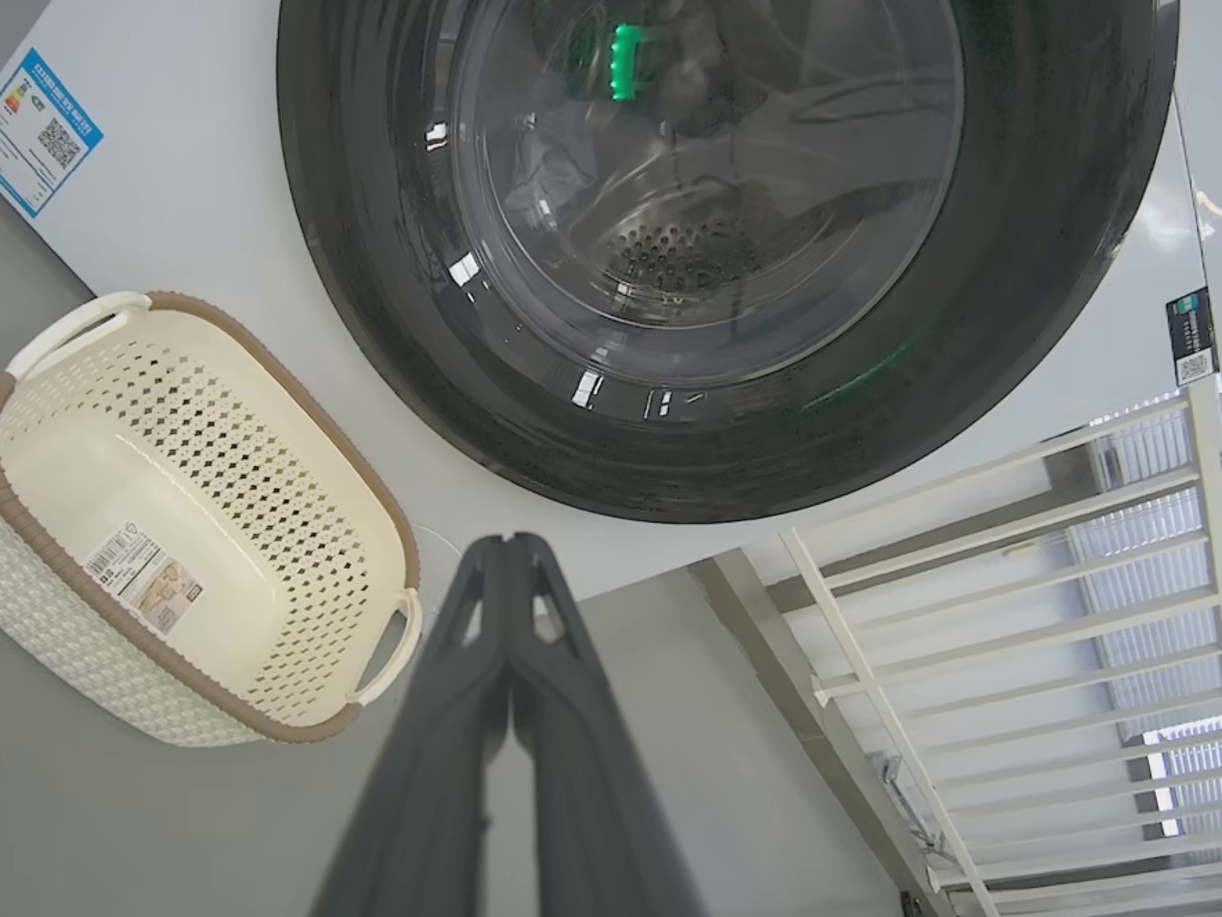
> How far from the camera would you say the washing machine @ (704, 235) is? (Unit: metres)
Somewhere near 0.422 metres.
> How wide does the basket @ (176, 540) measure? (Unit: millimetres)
Around 272 millimetres, I'd say.
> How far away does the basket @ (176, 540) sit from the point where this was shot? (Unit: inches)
About 19.8 inches.
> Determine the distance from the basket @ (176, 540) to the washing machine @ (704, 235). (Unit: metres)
Around 0.433 metres.
